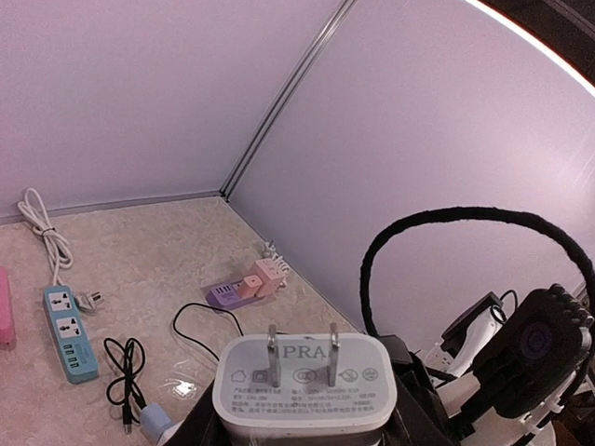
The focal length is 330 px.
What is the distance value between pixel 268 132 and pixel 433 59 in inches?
21.72

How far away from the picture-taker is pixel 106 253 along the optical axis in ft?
1.92

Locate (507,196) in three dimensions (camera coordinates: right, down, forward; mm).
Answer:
(539, -67, 724)

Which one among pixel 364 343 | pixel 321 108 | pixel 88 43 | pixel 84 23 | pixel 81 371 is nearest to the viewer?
pixel 364 343

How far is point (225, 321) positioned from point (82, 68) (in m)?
0.56

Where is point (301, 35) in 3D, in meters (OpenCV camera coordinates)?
(0.010, -0.530, 0.831)

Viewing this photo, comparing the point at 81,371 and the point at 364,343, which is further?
the point at 81,371

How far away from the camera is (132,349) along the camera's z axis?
0.44 metres

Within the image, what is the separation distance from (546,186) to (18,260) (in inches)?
45.75

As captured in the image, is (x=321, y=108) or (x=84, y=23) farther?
(x=321, y=108)

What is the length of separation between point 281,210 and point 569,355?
0.97 m

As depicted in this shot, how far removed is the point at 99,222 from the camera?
0.63m

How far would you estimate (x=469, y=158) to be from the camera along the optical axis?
0.76m

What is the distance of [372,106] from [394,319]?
0.61 meters

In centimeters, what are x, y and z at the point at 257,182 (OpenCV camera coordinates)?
(-13.2, -13.5, 107.2)

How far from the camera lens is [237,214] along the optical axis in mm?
1015

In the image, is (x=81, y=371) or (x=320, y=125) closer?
(x=81, y=371)

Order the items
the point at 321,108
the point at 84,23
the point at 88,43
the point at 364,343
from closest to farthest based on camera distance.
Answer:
the point at 364,343
the point at 84,23
the point at 88,43
the point at 321,108

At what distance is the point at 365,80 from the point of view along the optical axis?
33.83 inches

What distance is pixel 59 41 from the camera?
1.225ft

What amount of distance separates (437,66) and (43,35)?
88.3 centimetres

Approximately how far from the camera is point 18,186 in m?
0.47

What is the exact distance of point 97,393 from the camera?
36.9 cm
